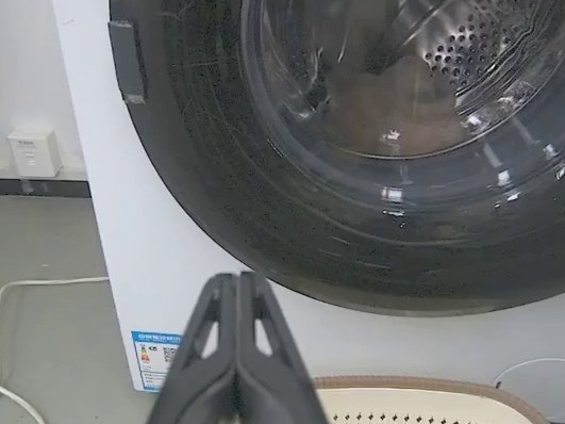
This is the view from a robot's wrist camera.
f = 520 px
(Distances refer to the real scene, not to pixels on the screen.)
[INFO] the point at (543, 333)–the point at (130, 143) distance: 466mm
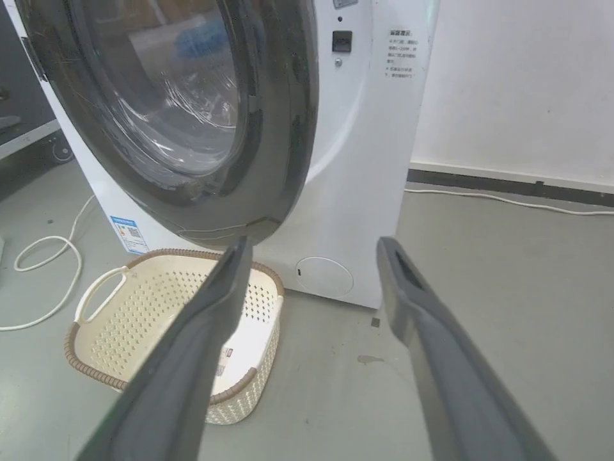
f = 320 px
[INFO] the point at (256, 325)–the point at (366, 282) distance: 226mm
